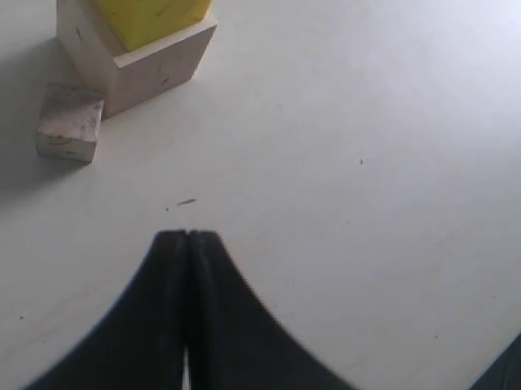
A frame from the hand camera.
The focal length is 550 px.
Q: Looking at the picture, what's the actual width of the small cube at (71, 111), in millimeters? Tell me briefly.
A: Width-wise, the small cube at (71, 111) comes in at 38 mm.
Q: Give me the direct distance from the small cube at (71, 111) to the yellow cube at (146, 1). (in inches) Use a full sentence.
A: In the real scene, the small cube at (71, 111) and the yellow cube at (146, 1) are separated by 4.0 in, point to point.
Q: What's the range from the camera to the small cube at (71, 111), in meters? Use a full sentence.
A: The small cube at (71, 111) is at a depth of 0.362 m.
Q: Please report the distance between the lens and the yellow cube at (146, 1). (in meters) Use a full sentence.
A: The yellow cube at (146, 1) has a depth from the camera of 0.300 m.
